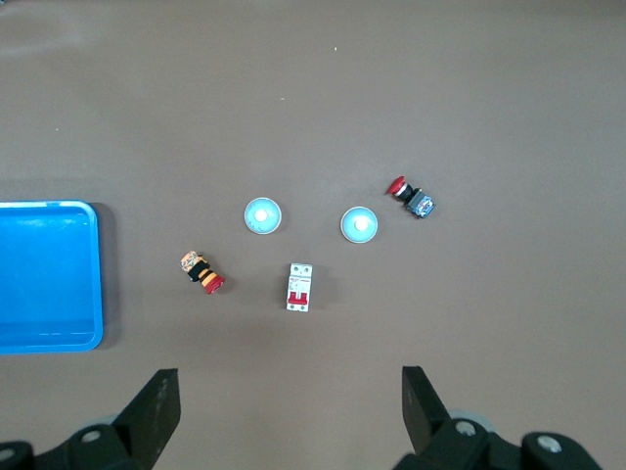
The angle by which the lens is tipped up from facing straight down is 2°.
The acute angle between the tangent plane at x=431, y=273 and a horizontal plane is 0°.
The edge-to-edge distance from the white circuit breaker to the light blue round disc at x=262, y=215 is 6.4 cm.
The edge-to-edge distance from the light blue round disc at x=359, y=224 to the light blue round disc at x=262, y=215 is 10.4 cm.
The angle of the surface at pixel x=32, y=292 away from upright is 90°.
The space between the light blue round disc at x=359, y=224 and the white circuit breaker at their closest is 7.8 cm.
